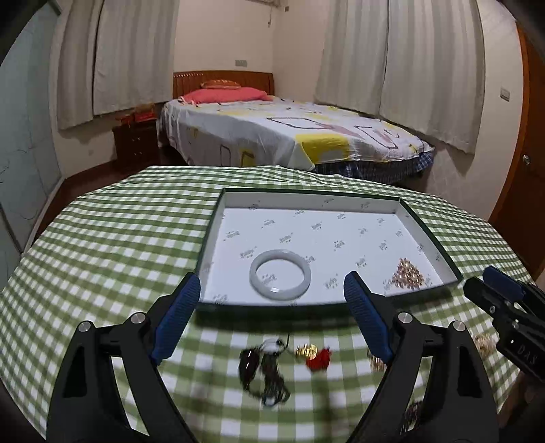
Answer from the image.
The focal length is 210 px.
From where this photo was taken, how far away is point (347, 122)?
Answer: Somewhere near 100 cm.
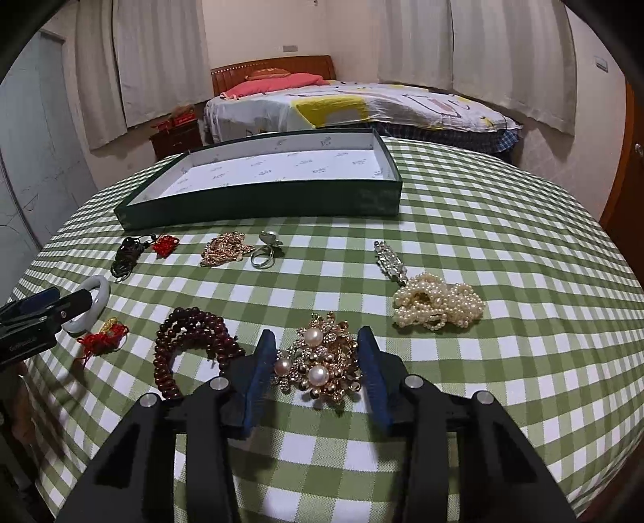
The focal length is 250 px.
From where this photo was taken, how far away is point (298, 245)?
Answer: Somewhere near 19 cm.
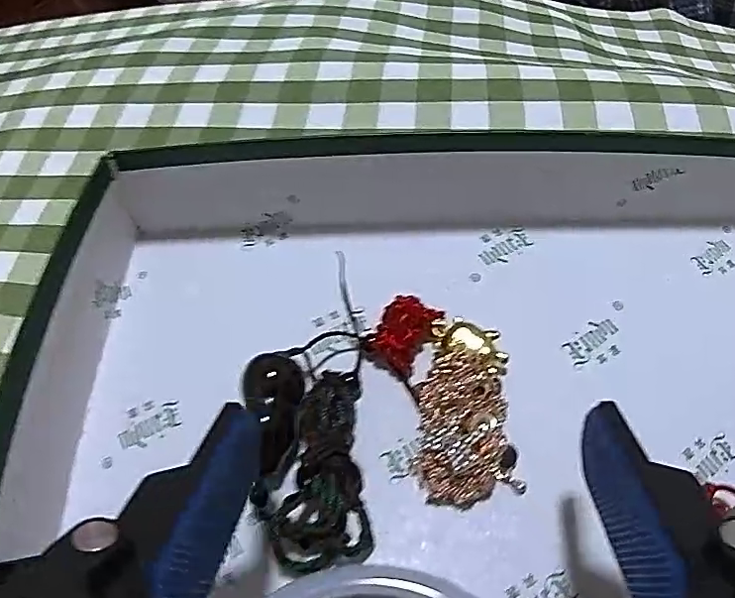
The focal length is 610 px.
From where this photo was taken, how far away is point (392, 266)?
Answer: Somewhere near 18 cm.
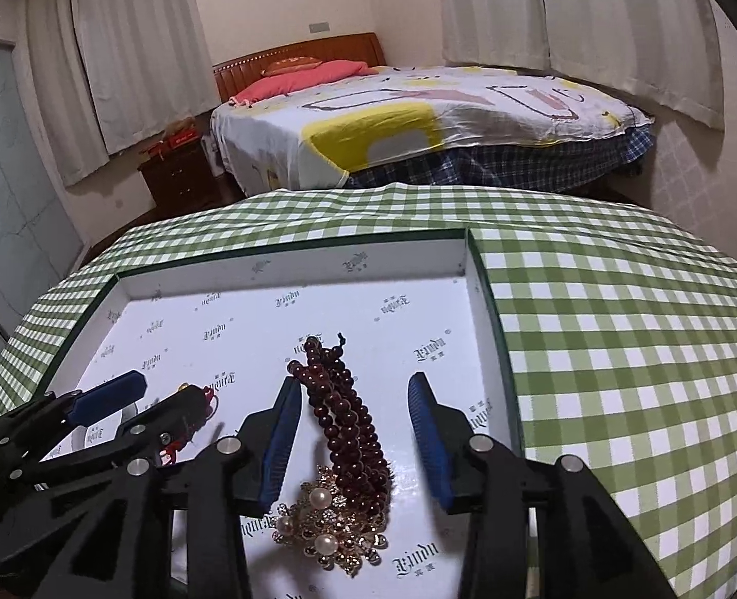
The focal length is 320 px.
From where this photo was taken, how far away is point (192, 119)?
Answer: Somewhere near 156 cm.
